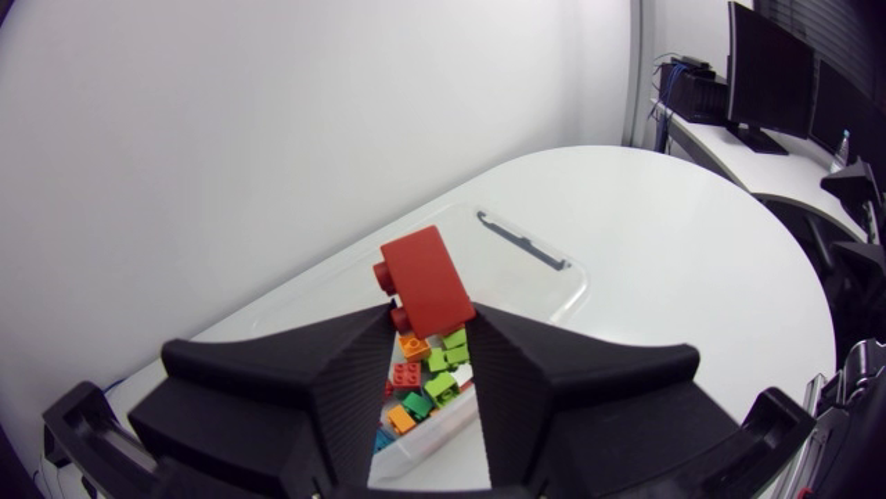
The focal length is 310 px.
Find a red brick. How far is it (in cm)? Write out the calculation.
Pixel: (427, 277)
Endpoints: (402, 238), (442, 335)
Size in the image = sqrt((442 - 402)**2 + (335 - 238)**2) = 105 px
True size ~ 3.2 cm
Distance from the camera = focal length * true size / size in the image = 310 * 3.2 / 105 = 9.4 cm
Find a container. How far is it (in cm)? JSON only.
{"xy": [554, 283], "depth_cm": 29.0}
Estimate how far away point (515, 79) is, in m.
0.70
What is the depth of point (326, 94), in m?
0.47
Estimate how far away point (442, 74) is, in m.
0.58
